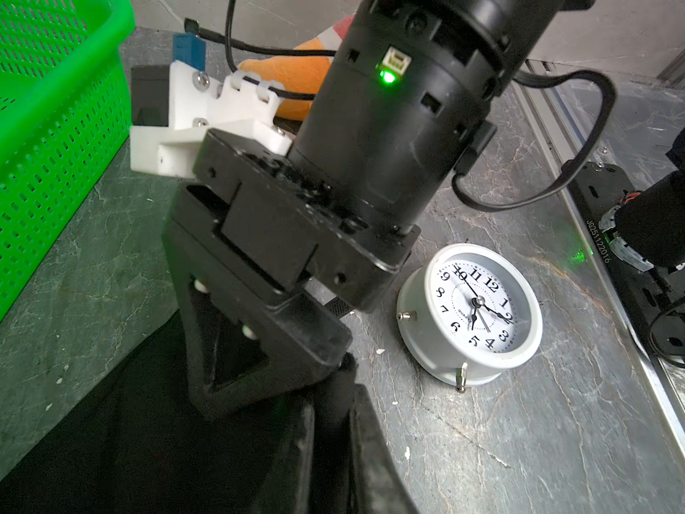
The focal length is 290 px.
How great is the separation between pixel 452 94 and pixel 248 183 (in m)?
0.061

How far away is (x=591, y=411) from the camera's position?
216 millimetres

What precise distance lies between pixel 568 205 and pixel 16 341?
48.3 cm

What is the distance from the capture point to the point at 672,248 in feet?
0.795

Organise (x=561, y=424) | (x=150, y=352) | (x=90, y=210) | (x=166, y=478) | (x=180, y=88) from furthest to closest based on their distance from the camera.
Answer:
1. (x=90, y=210)
2. (x=561, y=424)
3. (x=150, y=352)
4. (x=166, y=478)
5. (x=180, y=88)

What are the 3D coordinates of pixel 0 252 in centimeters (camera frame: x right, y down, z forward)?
(-21.1, -0.3, 16.9)

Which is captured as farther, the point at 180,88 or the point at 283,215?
the point at 180,88

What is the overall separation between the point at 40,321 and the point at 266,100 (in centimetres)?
20.8

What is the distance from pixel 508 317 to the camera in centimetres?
19.8

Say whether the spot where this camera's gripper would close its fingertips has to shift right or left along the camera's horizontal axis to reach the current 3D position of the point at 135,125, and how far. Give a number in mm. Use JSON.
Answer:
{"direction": "left", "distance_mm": 82}

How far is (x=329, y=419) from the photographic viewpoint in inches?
3.12

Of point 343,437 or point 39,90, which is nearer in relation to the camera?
point 343,437

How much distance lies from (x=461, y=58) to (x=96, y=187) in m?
0.296

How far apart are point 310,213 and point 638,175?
469 millimetres

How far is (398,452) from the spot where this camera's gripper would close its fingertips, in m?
0.117

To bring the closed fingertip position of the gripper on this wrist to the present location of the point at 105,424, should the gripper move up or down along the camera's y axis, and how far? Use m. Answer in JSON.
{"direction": "down", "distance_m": 0.043}

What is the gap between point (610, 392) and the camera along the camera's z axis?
0.225 m

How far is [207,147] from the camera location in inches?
3.35

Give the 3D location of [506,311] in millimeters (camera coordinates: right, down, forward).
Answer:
(110, 34, 199)

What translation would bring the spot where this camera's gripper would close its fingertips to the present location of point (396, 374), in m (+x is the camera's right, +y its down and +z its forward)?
(0.040, 0.030, 0.110)

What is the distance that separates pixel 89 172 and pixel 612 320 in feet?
1.491

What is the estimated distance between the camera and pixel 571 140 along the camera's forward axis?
37.0 centimetres

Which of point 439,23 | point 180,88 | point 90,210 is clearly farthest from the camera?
point 90,210

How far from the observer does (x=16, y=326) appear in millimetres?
184

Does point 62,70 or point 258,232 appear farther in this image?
point 62,70

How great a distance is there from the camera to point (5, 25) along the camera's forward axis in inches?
9.11

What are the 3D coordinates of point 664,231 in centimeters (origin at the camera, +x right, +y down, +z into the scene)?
(26.0, -1.9, 24.1)
